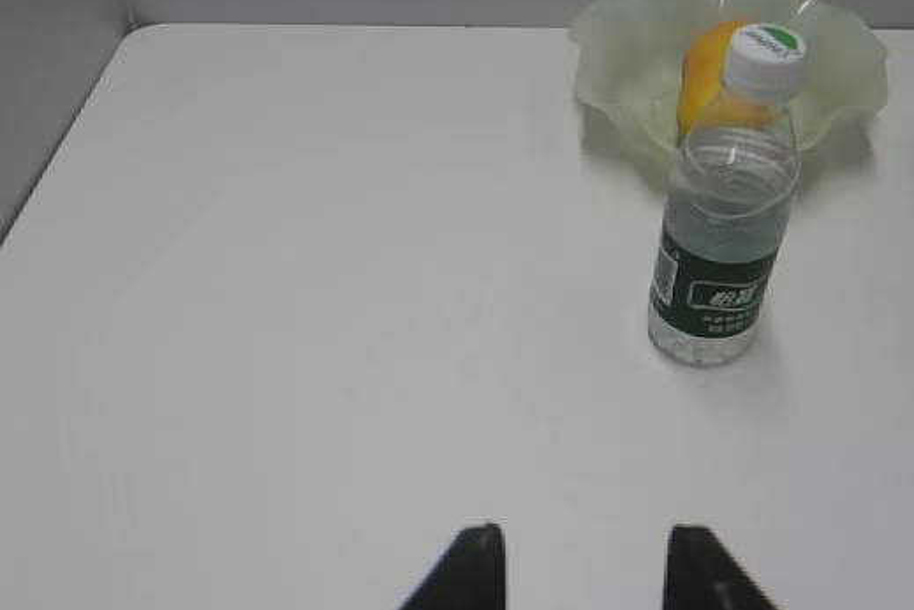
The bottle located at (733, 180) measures 2.1 inches across.
